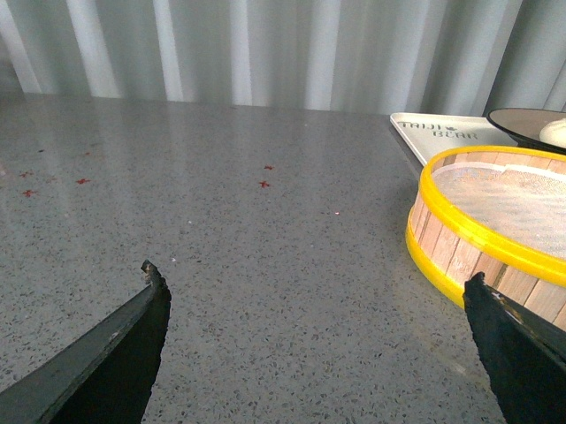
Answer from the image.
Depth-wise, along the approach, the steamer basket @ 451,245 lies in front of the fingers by 13.6 centimetres.
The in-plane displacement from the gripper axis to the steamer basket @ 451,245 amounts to 11.6 centimetres right and 7.8 centimetres down.
